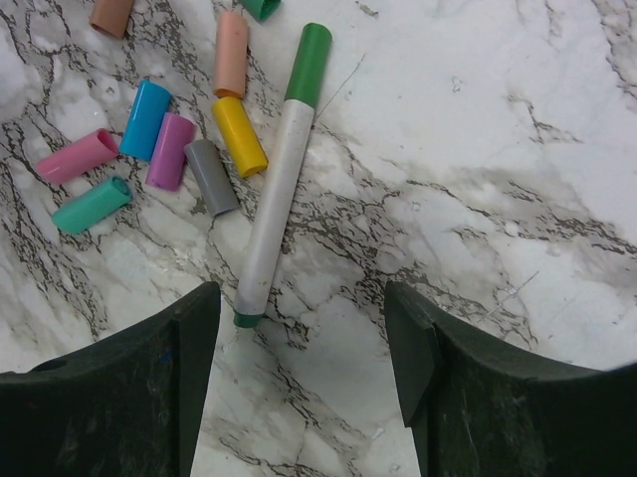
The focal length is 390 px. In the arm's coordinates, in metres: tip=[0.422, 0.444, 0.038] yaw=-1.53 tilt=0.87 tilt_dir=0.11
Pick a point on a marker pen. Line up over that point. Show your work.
Marker pen: pixel (306, 79)
Spot straight below the gripper: (306, 283)
Gap right in the picture ~ 0.001 m
Gap up in the picture ~ 0.079 m
Picture right, in the arm's axes = (cos(yaw), sin(yaw)) = (cos(-1.53), sin(-1.53)) = (0.041, -0.999)
Picture up, in the arm's axes = (-sin(yaw), cos(yaw)) = (0.999, 0.041)
Move = gap right * picture right + gap up * picture up = 0.001 * (0.041, -0.999) + 0.079 * (0.999, 0.041) = (0.079, 0.002) m
Target = tip + move = (0.422, 0.444) + (0.079, 0.002) = (0.501, 0.446) m
Length of the move = sqrt(0.079**2 + 0.002**2) = 0.079 m
Already lined up (within 0.02 m)? 0.079 >= 0.02, so no
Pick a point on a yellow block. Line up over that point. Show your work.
Yellow block: pixel (242, 143)
Spot straight below the gripper: (306, 283)
Gap right in the picture ~ -0.024 m
Gap up in the picture ~ 0.056 m
Picture right, in the arm's axes = (cos(yaw), sin(yaw)) = (cos(-1.53), sin(-1.53)) = (0.041, -0.999)
Picture up, in the arm's axes = (-sin(yaw), cos(yaw)) = (0.999, 0.041)
Move = gap right * picture right + gap up * picture up = -0.024 * (0.041, -0.999) + 0.056 * (0.999, 0.041) = (0.055, 0.026) m
Target = tip + move = (0.422, 0.444) + (0.055, 0.026) = (0.477, 0.470) m
Length of the move = sqrt(0.055**2 + 0.026**2) = 0.061 m
Already lined up (within 0.02 m)? 0.061 >= 0.02, so no
